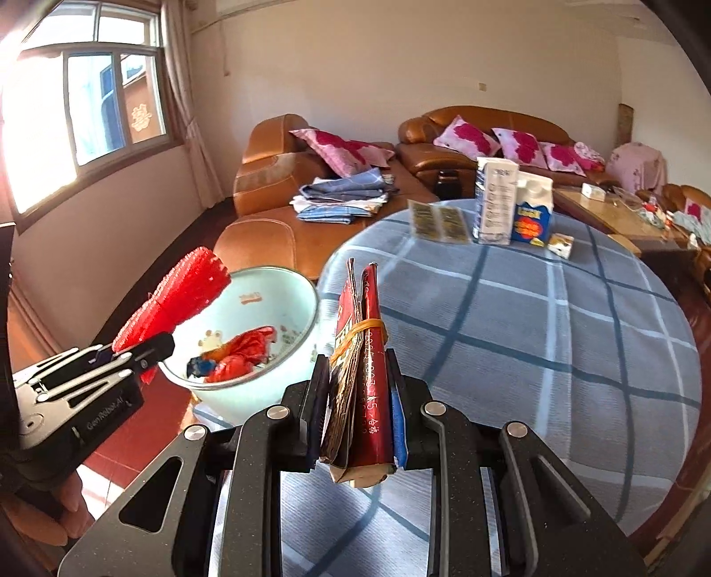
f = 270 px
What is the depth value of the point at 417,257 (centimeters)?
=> 36 centimeters
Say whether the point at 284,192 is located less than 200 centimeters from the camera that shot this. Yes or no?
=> yes
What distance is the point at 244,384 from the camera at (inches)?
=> 9 inches
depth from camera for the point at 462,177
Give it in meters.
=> 1.71 meters
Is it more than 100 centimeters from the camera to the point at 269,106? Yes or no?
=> yes
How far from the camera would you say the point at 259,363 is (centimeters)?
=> 36 centimeters
